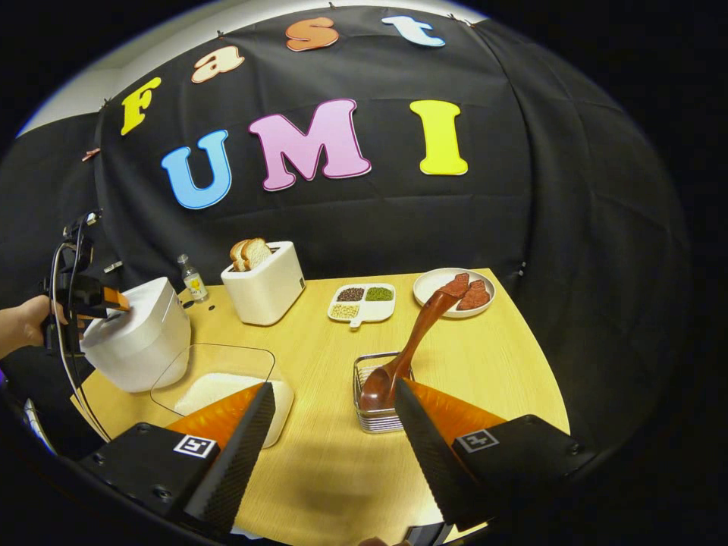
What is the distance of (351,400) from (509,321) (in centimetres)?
37.1

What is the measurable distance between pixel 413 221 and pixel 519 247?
478mm

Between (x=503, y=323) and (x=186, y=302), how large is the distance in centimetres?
100.1

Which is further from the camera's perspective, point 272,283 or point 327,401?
point 272,283

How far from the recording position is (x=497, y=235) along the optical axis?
823 mm

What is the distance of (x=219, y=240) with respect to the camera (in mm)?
797

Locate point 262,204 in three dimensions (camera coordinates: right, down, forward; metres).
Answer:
(-0.335, -0.268, 0.744)

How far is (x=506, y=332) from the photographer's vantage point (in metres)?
0.426

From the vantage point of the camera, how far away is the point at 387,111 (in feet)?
2.020

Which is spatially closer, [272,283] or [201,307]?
[272,283]

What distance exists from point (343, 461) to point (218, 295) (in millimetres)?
744

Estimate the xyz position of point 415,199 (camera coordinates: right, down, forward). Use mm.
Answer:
(173, -274, 758)

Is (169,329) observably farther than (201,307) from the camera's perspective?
No

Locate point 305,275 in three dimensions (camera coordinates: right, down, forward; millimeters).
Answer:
(-214, 11, 872)

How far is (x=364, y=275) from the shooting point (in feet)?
2.882

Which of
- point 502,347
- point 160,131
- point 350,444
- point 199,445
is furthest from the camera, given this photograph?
point 160,131

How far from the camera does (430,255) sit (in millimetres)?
852

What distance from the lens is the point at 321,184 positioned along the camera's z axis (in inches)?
28.53

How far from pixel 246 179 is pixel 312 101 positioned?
37.3 centimetres

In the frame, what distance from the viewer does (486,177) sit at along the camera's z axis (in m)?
0.722

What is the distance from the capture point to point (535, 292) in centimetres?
81.4

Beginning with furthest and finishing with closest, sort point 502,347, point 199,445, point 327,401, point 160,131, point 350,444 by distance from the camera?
point 160,131
point 502,347
point 327,401
point 350,444
point 199,445

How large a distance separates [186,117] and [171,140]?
122mm
